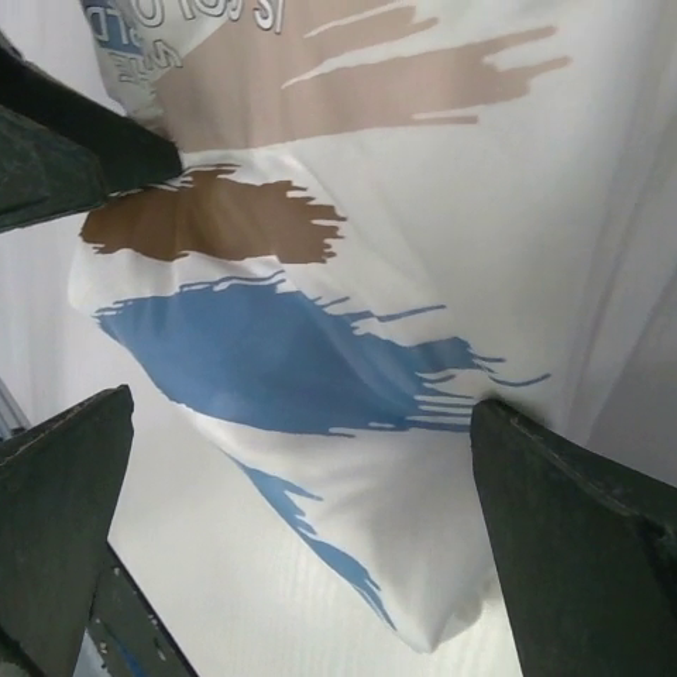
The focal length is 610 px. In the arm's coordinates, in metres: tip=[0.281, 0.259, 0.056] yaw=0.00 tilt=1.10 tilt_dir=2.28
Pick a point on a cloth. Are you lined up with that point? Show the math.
Cloth: pixel (316, 325)
Spot straight below the gripper: (343, 401)
Offset right in the picture ≈ -0.011 m
Offset up in the picture ≈ 0.019 m
Picture right, in the arm's axes = (cos(yaw), sin(yaw)) = (cos(0.00), sin(0.00)) = (1.000, 0.000)
Picture up, in the arm's axes = (-sin(yaw), cos(yaw)) = (0.000, 1.000)
Move = offset right × picture right + offset up × picture up = -0.011 × (1.000, 0.000) + 0.019 × (0.000, 1.000) = (-0.011, 0.019) m
Goal = tip + move = (0.281, 0.259) + (-0.011, 0.019) = (0.270, 0.278) m
Length of the move = √((-0.011)² + 0.019²) = 0.022 m
Lined up (within 0.02 m)? 0.022 ≥ 0.02, so no
